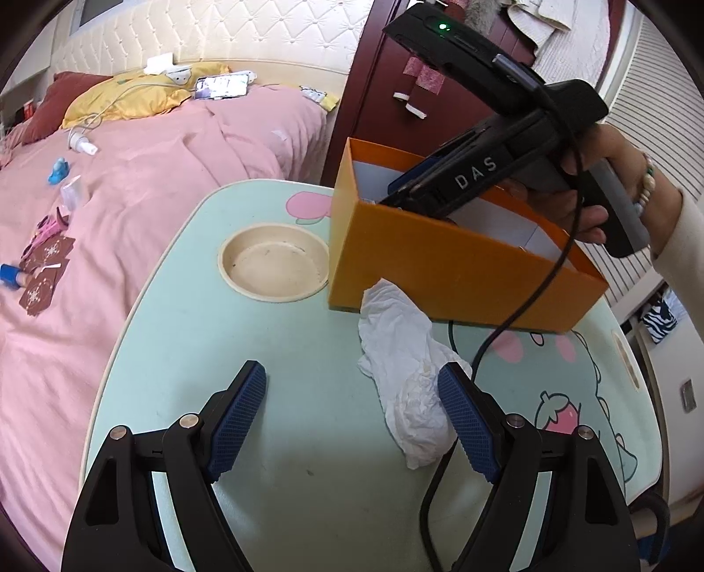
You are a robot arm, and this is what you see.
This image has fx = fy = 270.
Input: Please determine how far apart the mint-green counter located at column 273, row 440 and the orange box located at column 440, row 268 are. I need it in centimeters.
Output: Around 11.8 centimeters.
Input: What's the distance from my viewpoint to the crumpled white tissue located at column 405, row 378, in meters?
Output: Maybe 0.121 meters.
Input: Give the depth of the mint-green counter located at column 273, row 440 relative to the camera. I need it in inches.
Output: Around 4.0 inches.
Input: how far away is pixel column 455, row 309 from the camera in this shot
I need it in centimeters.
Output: About 16.4 centimeters from the camera.
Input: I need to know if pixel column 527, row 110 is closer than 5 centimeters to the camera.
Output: No.
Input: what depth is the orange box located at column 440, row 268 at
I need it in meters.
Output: The camera is 0.138 meters from the orange box located at column 440, row 268.
